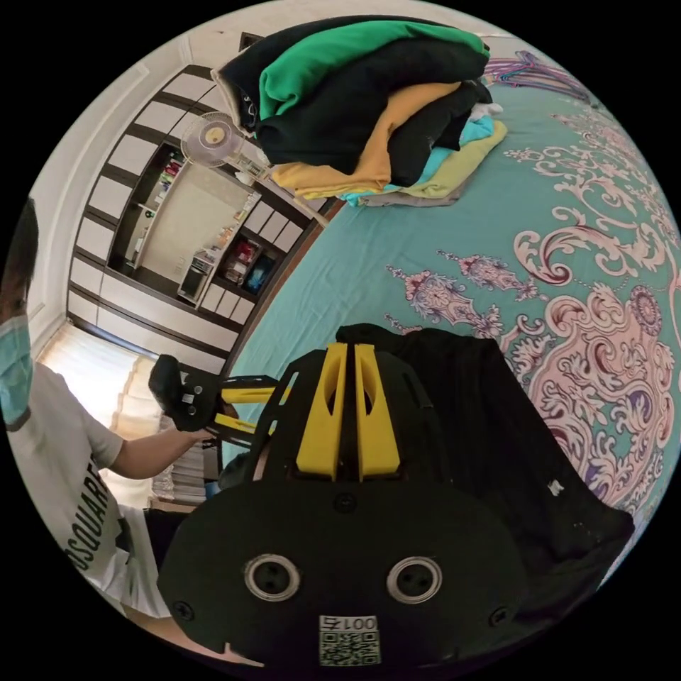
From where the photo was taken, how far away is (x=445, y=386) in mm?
180

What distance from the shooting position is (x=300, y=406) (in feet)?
0.256

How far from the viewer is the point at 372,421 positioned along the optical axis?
0.237ft

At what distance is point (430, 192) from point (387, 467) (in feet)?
1.305

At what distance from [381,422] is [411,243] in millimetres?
319

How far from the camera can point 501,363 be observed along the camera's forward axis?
149 millimetres

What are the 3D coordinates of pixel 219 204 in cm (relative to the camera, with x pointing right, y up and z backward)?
(-172.7, 197.6, -203.6)

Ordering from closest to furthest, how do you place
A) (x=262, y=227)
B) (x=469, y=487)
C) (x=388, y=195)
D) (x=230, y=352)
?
(x=469, y=487), (x=388, y=195), (x=262, y=227), (x=230, y=352)

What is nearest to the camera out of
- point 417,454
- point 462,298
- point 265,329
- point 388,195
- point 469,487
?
point 417,454

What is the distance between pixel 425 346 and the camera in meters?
0.209

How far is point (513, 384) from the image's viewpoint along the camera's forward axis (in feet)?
0.443

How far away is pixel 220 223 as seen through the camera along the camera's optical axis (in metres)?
2.203

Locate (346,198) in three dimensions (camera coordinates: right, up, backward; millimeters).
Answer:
(9, 398, -449)

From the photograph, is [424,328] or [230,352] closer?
[424,328]

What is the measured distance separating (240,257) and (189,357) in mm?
1804

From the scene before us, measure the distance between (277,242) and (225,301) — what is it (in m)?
1.097

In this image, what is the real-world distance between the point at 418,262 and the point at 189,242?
329.3cm

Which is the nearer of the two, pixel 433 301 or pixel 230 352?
pixel 433 301

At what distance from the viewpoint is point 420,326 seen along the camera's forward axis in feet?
0.770

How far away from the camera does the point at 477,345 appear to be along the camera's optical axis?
0.549ft

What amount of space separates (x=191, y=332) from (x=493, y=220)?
3400mm

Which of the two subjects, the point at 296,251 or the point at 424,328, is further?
the point at 296,251

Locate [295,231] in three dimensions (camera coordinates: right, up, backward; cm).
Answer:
(-64.4, 154.1, -237.5)
